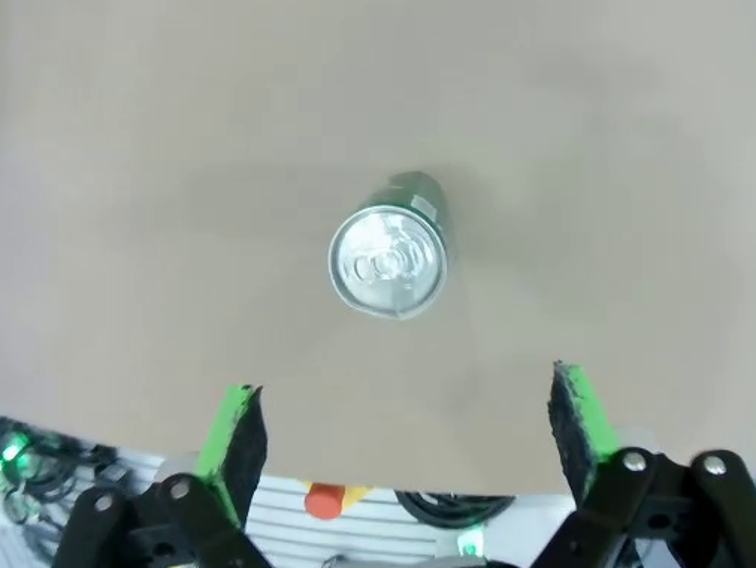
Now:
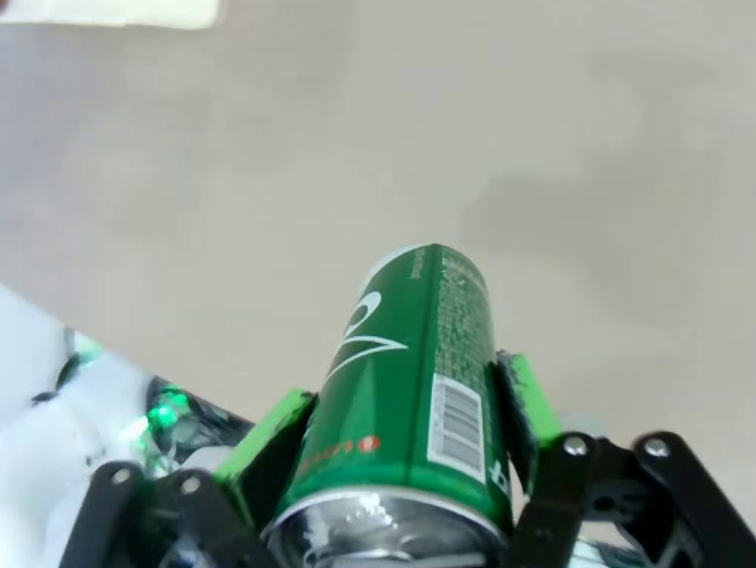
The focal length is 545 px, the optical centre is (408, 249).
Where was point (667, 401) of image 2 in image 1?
[300, 328]
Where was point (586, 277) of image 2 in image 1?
[203, 236]
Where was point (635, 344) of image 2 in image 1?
[255, 282]
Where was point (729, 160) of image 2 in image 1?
[273, 102]
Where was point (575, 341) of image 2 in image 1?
[214, 293]
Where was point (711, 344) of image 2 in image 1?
[314, 264]
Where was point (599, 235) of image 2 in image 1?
[201, 198]
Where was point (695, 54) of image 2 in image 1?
[231, 30]
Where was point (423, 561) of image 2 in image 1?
moved
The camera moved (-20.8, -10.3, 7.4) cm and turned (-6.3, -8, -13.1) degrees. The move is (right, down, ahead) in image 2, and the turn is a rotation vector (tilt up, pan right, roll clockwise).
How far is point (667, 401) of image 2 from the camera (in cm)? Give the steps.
In image 1: (300, 328)
Lens distortion: too large to triangulate
Depth by eye ≈ 33.7 cm
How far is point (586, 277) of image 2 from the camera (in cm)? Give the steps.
In image 1: (203, 236)
Lens distortion: too large to triangulate
Depth by eye ≈ 34.5 cm
